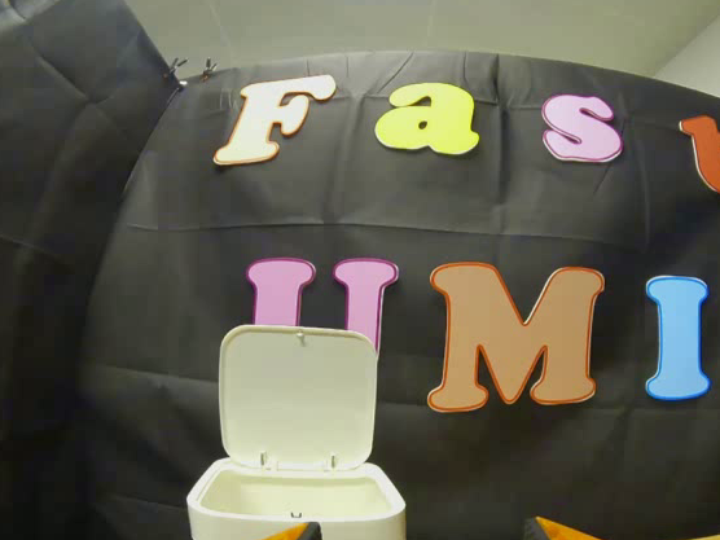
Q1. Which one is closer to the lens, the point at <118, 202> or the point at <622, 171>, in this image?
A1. The point at <622, 171>.

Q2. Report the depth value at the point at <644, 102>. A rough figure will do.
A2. Roughly 29 in.

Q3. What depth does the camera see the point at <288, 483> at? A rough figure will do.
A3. Roughly 17 in.

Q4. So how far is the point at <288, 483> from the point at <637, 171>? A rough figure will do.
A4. Roughly 36 in.

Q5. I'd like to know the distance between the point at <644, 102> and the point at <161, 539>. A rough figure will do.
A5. Roughly 65 in.

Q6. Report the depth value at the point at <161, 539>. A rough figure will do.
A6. Roughly 27 in.

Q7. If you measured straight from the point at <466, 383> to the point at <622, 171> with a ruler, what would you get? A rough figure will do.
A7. Roughly 24 in.

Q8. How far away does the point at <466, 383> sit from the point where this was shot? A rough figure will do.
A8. Roughly 27 in.

